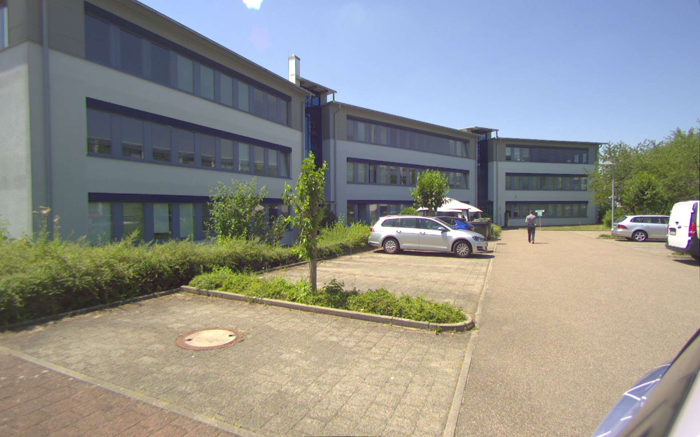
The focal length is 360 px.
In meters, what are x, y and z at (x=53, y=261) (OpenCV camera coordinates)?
(-4.23, 0.66, 5.25)

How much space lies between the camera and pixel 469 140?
128 ft

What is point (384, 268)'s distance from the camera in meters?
9.97

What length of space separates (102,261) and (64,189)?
8448mm

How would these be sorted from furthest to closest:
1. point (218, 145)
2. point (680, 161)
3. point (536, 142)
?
point (536, 142) > point (680, 161) > point (218, 145)

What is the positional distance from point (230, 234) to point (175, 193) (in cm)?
792

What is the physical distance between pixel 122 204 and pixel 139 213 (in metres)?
0.79

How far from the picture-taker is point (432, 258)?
1245 centimetres

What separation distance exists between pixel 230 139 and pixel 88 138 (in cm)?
686

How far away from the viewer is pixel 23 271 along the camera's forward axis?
4.92 metres

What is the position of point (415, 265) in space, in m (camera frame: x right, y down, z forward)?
(2.06, 1.44, 10.65)

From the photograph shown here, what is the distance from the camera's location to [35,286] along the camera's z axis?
4.73 meters

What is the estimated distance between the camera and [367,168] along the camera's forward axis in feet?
97.0

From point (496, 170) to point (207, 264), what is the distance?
3975cm

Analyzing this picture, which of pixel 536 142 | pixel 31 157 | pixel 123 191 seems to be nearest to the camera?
pixel 31 157

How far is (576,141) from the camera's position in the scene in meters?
44.0

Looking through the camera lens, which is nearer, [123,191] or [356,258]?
[356,258]

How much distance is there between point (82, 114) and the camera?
12442 mm

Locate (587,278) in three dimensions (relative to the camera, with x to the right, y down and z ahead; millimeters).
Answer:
(5505, 1414, 8231)

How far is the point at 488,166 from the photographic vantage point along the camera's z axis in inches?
1651

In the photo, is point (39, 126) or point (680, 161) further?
point (680, 161)

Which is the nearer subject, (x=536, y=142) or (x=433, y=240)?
(x=433, y=240)

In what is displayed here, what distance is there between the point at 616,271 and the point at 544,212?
2939cm
